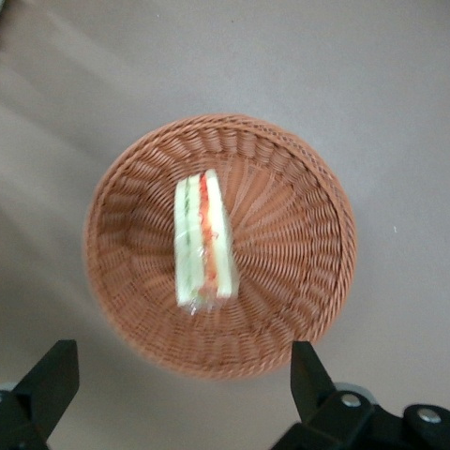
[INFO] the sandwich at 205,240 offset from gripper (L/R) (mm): 5 to the right
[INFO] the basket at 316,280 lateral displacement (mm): 130 to the right
